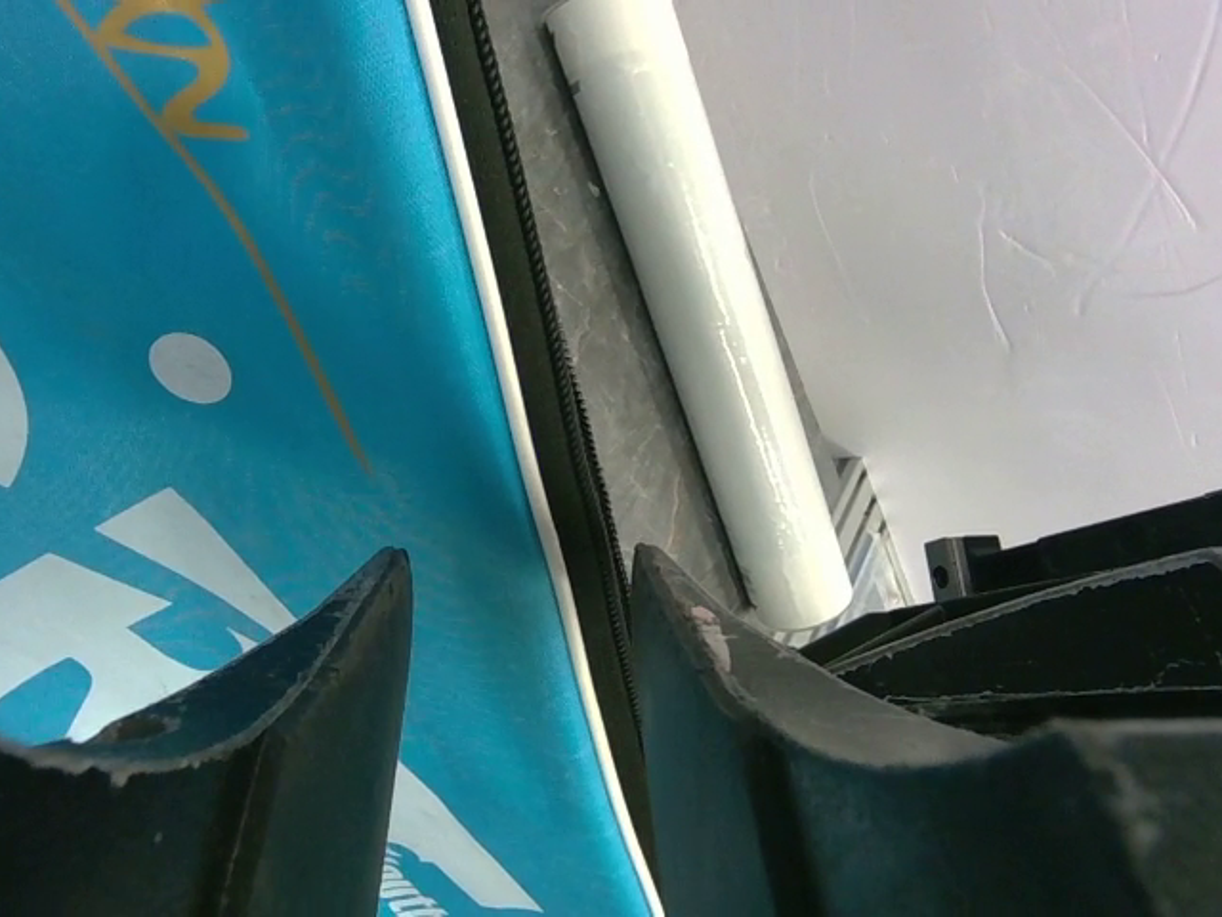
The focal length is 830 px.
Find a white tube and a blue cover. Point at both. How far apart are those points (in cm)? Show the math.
White tube: at (621, 48), depth ≈ 41.9 cm
Blue cover: at (104, 386), depth ≈ 16.6 cm
Difference across the image ≈ 23.6 cm
Depth difference = 41.9 - 16.6 = 25.3 cm
Total distance = sqrt(difference across the image^2 + depth difference^2) = sqrt(23.6^2 + 25.3^2) = 34.6 cm
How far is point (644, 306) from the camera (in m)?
0.504
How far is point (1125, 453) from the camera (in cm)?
59.9
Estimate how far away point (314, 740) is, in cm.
7.9
